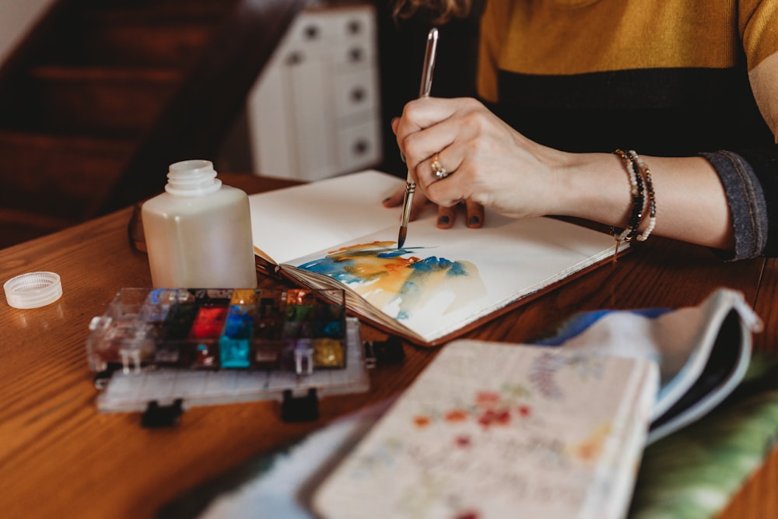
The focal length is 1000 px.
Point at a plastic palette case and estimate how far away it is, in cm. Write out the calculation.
Position in the image: (224, 351)
Edges: (89, 353), (362, 346)
Apparent span = sqrt((362 - 89)**2 + (353 - 346)**2) = 273 px
Physical span ~ 14.9 cm
Distance = focal length * physical span / apparent span = 1000 * 14.9 / 273 = 54.6 cm
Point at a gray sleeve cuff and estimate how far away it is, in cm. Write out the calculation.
Position in the image: (742, 203)
Edges: (728, 152), (757, 256)
Apparent span = sqrt((757 - 728)**2 + (256 - 152)**2) = 108 px
Physical span ~ 7.0 cm
Distance = focal length * physical span / apparent span = 1000 * 7.0 / 108 = 64.8 cm
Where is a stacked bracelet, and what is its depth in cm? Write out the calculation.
Position in the image: (637, 198)
Edges: (636, 152), (637, 240)
Apparent span = sqrt((637 - 636)**2 + (240 - 152)**2) = 88 px
Physical span ~ 5.7 cm
Distance = focal length * physical span / apparent span = 1000 * 5.7 / 88 = 64.8 cm
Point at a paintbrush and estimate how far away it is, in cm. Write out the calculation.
Position in the image: (422, 94)
Edges: (398, 248), (434, 27)
Apparent span = sqrt((434 - 398)**2 + (248 - 27)**2) = 224 px
Physical span ~ 15.5 cm
Distance = focal length * physical span / apparent span = 1000 * 15.5 / 224 = 69.2 cm
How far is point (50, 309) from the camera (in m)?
0.645
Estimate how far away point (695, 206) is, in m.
0.651
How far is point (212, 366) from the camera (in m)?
0.538
